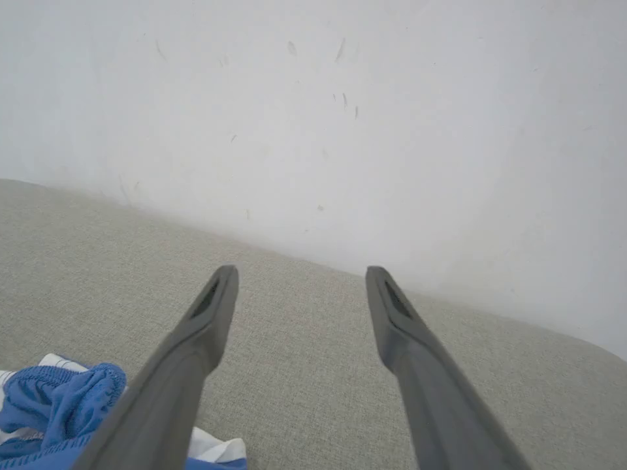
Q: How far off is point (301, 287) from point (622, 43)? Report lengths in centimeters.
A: 43.9 centimeters.
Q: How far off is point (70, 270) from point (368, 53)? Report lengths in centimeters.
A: 43.1 centimeters.
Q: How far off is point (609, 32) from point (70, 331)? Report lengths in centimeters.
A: 60.8 centimeters.
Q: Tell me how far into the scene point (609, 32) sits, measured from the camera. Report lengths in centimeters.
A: 32.7 centimeters.
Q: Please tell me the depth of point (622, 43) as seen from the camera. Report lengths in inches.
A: 12.9 inches.
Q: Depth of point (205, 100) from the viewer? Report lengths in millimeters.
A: 474 millimeters.
